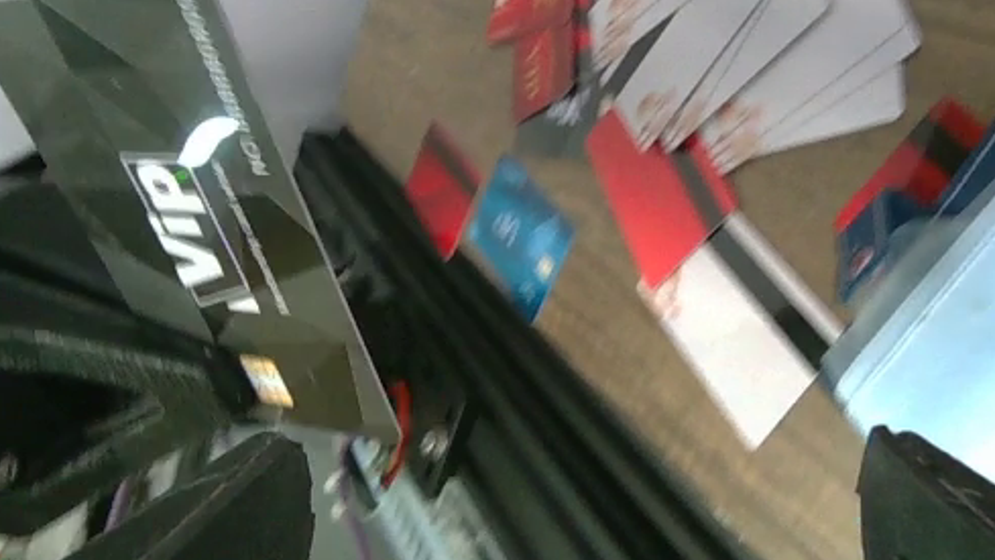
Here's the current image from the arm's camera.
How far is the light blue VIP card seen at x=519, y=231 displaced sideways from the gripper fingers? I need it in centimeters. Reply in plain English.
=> The sideways correction needed to align the end effector with the light blue VIP card seen at x=519, y=231 is 3.2 centimeters left.
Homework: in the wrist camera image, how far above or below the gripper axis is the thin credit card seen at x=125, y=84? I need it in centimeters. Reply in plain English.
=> The TCP, moving up or down in the tool frame to center on the thin credit card seen at x=125, y=84, needs to go 3.5 centimeters up.
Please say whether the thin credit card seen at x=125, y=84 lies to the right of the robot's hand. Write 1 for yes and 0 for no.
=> 0
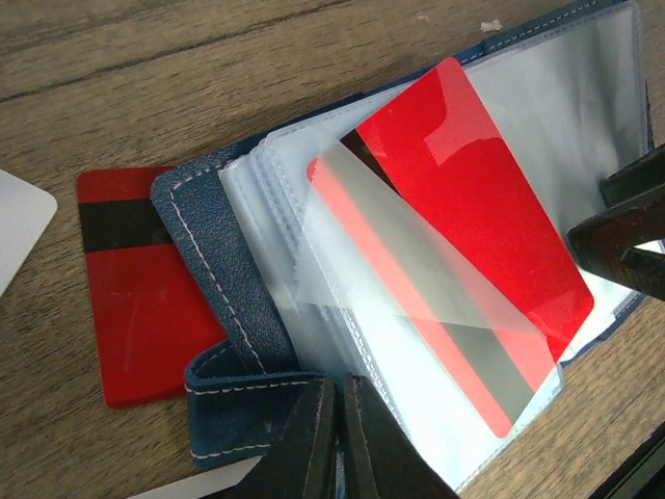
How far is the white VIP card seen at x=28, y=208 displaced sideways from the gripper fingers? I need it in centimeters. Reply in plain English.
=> The sideways correction needed to align the end effector with the white VIP card seen at x=28, y=208 is 6.6 centimeters left.
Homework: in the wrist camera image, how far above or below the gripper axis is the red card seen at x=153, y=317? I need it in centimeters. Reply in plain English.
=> The TCP, moving up or down in the tool frame to center on the red card seen at x=153, y=317, needs to go 1.9 centimeters up.
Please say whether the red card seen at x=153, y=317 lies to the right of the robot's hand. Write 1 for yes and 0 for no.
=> 0
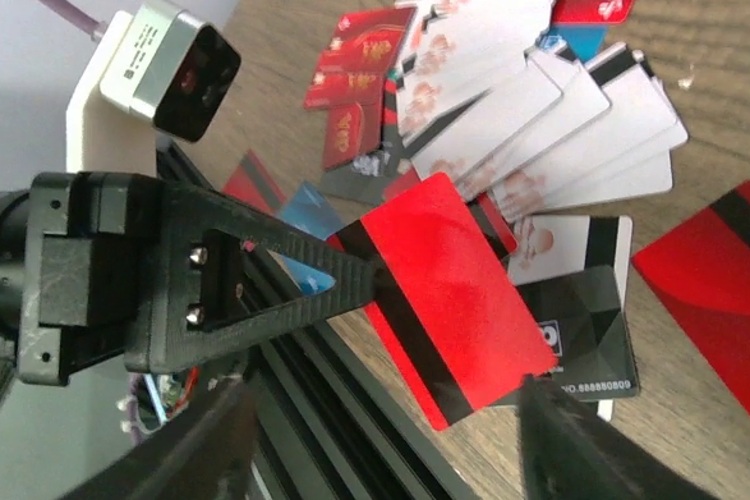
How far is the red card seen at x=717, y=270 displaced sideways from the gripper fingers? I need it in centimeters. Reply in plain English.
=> The sideways correction needed to align the end effector with the red card seen at x=717, y=270 is 12.4 centimeters right.
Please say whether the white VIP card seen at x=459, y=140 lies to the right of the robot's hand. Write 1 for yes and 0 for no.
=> 1
